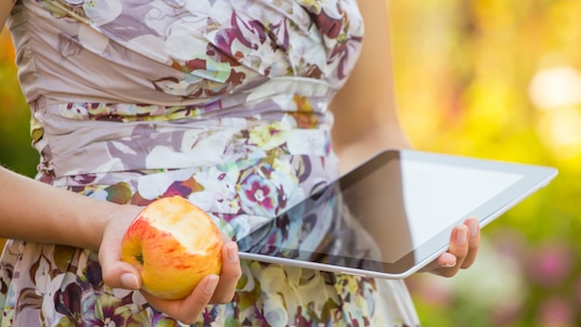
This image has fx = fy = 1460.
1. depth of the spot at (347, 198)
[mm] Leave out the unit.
1188
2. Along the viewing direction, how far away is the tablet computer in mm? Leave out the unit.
1181
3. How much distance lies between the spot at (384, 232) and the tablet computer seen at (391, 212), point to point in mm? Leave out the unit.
43
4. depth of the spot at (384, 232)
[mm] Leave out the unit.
1142
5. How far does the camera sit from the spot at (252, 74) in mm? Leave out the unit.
1128
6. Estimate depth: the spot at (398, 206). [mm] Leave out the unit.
1191
